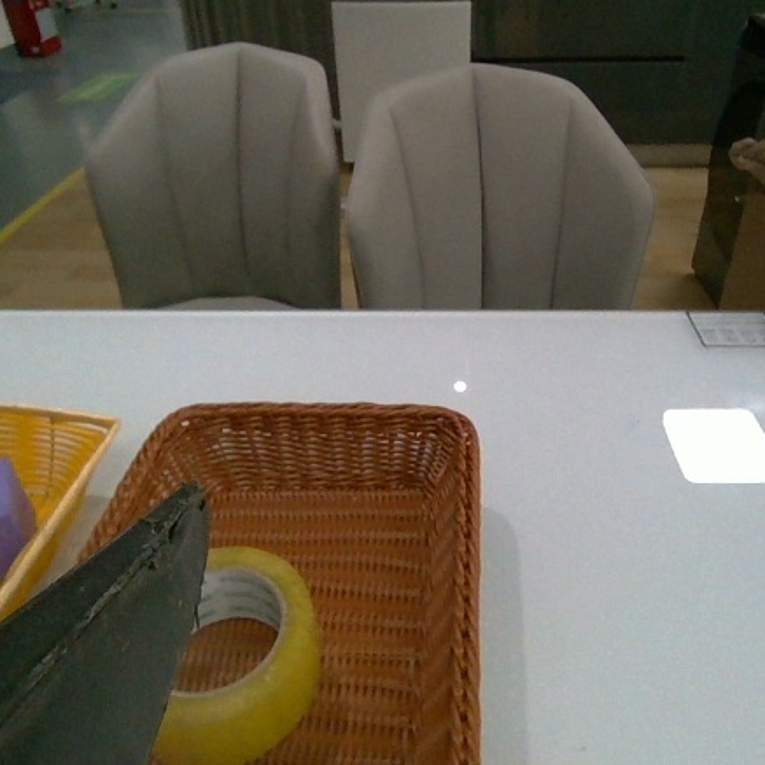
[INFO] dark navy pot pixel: dark navy pot not found
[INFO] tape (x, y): <261, 669>
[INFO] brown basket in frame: Y
